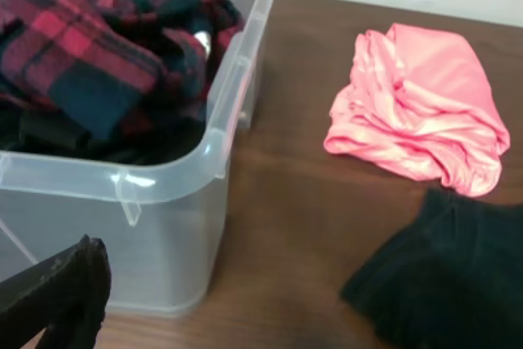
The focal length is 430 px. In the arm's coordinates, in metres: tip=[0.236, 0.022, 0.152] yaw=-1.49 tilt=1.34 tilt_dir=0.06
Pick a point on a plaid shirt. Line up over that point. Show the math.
Plaid shirt: pixel (47, 33)
Going straight down, the gripper lands: below the image
Offset right in the image ≈ -0.137 m
Offset up in the image ≈ 0.143 m
Image right, in the arm's axes = (cos(yaw), sin(yaw)) = (cos(-1.49), sin(-1.49)) = (0.081, -0.997)
Image up, in the arm's axes = (-sin(yaw), cos(yaw)) = (0.997, 0.081)
Move = offset right * image right + offset up * image up = -0.137 * (0.081, -0.997) + 0.143 * (0.997, 0.081) = (0.131, 0.148) m
Goal = tip + move = (0.236, 0.022) + (0.131, 0.148) = (0.367, 0.170) m
Distance to move = sqrt(0.131^2 + 0.148^2) = 0.198 m
Lined up already (within 0.02 m)? 0.198 >= 0.02, so no
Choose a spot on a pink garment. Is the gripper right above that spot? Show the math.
Pink garment: pixel (417, 123)
Going straight down, the gripper lands: below the image
Offset right in the image ≈ 0.088 m
Offset up in the image ≈ 0.225 m
Image right, in the arm's axes = (cos(yaw), sin(yaw)) = (cos(-1.49), sin(-1.49)) = (0.081, -0.997)
Image up, in the arm's axes = (-sin(yaw), cos(yaw)) = (0.997, 0.081)
Move = offset right * image right + offset up * image up = 0.088 * (0.081, -0.997) + 0.225 * (0.997, 0.081) = (0.231, -0.070) m
Goal = tip + move = (0.236, 0.022) + (0.231, -0.070) = (0.467, -0.048) m
Distance to move = sqrt(0.231^2 + (-0.070)^2) = 0.241 m
Lined up (within 0.02 m)? 0.241 >= 0.02, so no
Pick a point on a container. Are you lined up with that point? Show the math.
Container: pixel (0, 206)
Going straight down, the gripper lands: below the image
Offset right in the image ≈ -0.127 m
Offset up in the image ≈ 0.060 m
Image right, in the arm's axes = (cos(yaw), sin(yaw)) = (cos(-1.49), sin(-1.49)) = (0.081, -0.997)
Image up, in the arm's axes = (-sin(yaw), cos(yaw)) = (0.997, 0.081)
Move = offset right * image right + offset up * image up = -0.127 * (0.081, -0.997) + 0.060 * (0.997, 0.081) = (0.050, 0.131) m
Goal = tip + move = (0.236, 0.022) + (0.050, 0.131) = (0.286, 0.153) m
Distance to move = sqrt(0.050^2 + 0.131^2) = 0.140 m
Lined up (within 0.02 m)? 0.140 >= 0.02, so no
